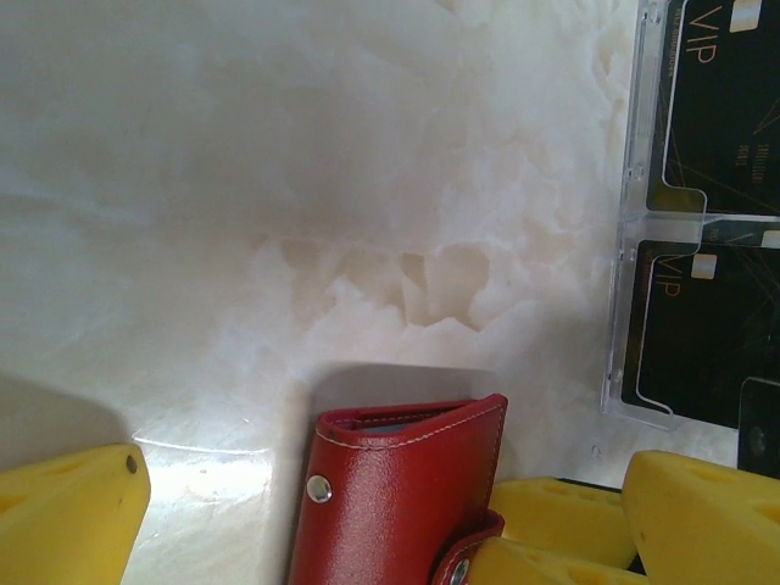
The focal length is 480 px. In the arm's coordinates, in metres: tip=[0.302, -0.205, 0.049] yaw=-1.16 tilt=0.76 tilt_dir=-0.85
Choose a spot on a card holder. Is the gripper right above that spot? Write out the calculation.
Card holder: at (399, 475)
Where the gripper would land: (292, 408)
Error right in the image: about 0.019 m
Error up in the image: about -0.017 m
Image right, in the arm's axes = (cos(yaw), sin(yaw)) = (cos(-1.16), sin(-1.16)) = (0.399, -0.917)
Image up, in the arm's axes = (-sin(yaw), cos(yaw)) = (0.917, 0.399)
Move = error right * image right + error up * image up = 0.019 * (0.399, -0.917) + (-0.017) * (0.917, 0.399) = (-0.008, -0.024) m
Target = tip + move = (0.302, -0.205) + (-0.008, -0.024) = (0.294, -0.229) m
Distance to move = sqrt((-0.008)^2 + (-0.024)^2) = 0.025 m
Lined up (within 0.02 m)? 0.025 >= 0.02, so no
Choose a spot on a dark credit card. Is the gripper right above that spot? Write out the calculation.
Dark credit card: at (705, 334)
Where the gripper would land: (292, 408)
Error right in the image: about 0.187 m
Error up in the image: about -0.011 m (as if seen from straight overhead; perspective puts the point's pixel above the landing spot)
Image right, in the arm's axes = (cos(yaw), sin(yaw)) = (cos(-1.16), sin(-1.16)) = (0.399, -0.917)
Image up, in the arm's axes = (-sin(yaw), cos(yaw)) = (0.917, 0.399)
Move = error right * image right + error up * image up = 0.187 * (0.399, -0.917) + (-0.011) * (0.917, 0.399) = (0.065, -0.176) m
Target = tip + move = (0.302, -0.205) + (0.065, -0.176) = (0.367, -0.381) m
Distance to move = sqrt(0.065^2 + (-0.176)^2) = 0.188 m
Lined up (within 0.02 m)? 0.188 >= 0.02, so no
